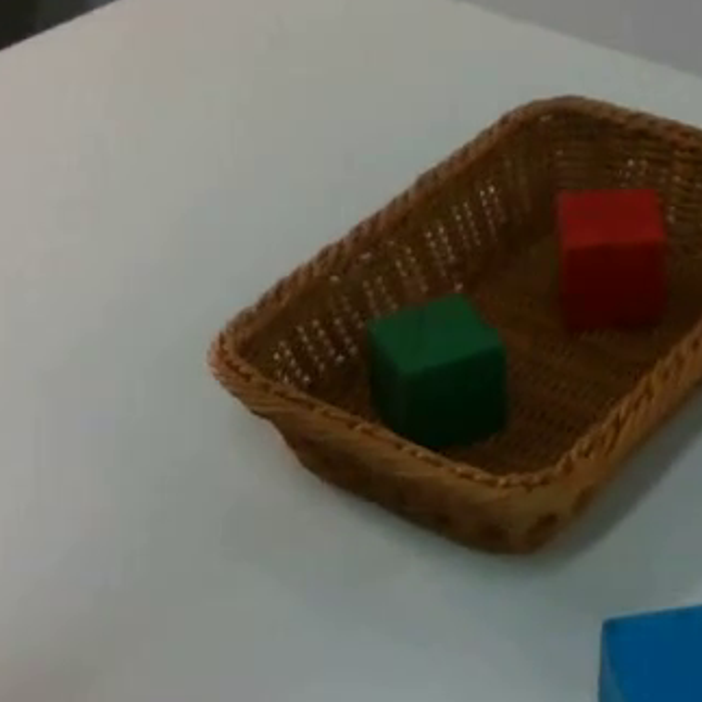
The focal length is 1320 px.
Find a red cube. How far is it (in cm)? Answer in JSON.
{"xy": [609, 229], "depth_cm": 64.2}
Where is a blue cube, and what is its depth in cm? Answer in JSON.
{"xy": [683, 696], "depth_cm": 45.5}
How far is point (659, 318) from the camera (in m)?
0.67
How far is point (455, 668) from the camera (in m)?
0.53
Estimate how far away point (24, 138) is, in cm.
87.6
